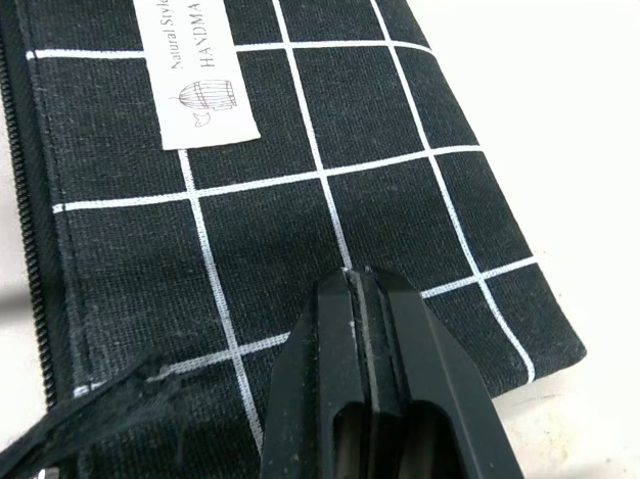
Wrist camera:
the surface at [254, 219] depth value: 10.1 cm
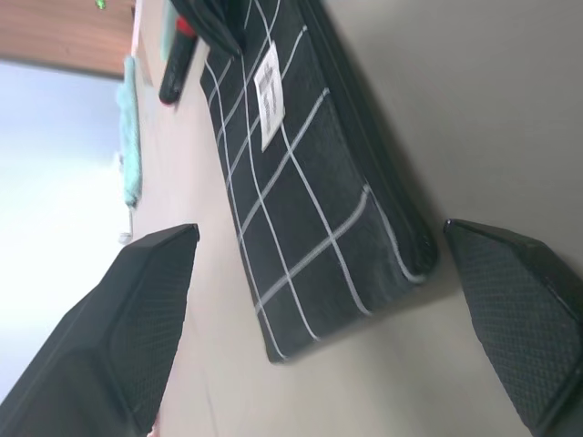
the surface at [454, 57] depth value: 9.7 cm
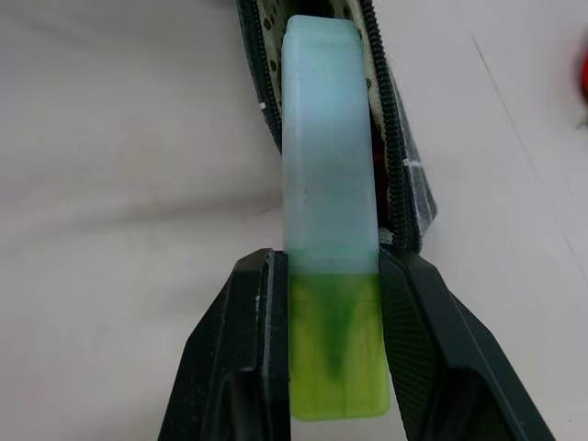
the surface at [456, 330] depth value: 6.3 cm
